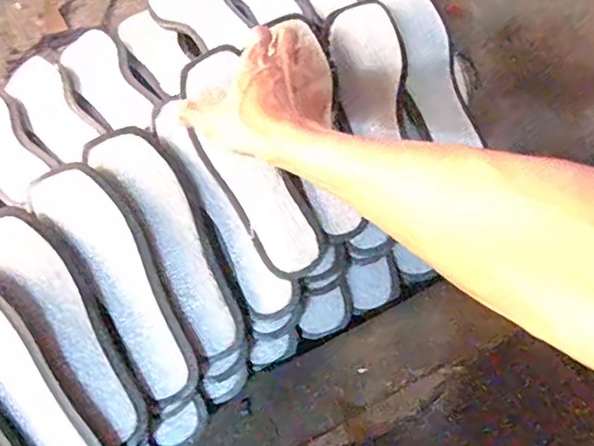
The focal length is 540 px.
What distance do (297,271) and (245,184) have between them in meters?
0.099

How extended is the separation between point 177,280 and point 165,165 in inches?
4.48

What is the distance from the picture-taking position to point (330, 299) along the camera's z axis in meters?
0.568

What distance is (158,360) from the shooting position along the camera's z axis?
0.504 meters

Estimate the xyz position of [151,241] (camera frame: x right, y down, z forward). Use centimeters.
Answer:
(-14.0, 1.8, 52.0)

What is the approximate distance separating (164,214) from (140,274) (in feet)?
0.202

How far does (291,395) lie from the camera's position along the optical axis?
1.799 ft

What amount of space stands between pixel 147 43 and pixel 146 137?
0.621ft

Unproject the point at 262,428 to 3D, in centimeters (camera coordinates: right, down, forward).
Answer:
(-3.4, 20.5, 54.0)

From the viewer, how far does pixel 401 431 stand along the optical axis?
1.655 feet

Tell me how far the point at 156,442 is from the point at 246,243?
0.212 metres

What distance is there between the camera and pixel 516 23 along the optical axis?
886mm

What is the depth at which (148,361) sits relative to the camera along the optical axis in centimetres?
50.2

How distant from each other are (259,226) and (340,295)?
0.117 meters

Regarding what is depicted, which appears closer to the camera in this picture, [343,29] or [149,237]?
[149,237]

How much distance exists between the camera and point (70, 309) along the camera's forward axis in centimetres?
49.2

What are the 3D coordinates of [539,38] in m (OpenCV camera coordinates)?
(0.394, -0.299, 0.878)

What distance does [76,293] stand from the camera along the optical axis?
497 millimetres

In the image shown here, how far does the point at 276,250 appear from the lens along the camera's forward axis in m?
0.530

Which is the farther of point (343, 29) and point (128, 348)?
point (343, 29)

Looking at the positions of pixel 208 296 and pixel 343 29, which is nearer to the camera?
pixel 208 296
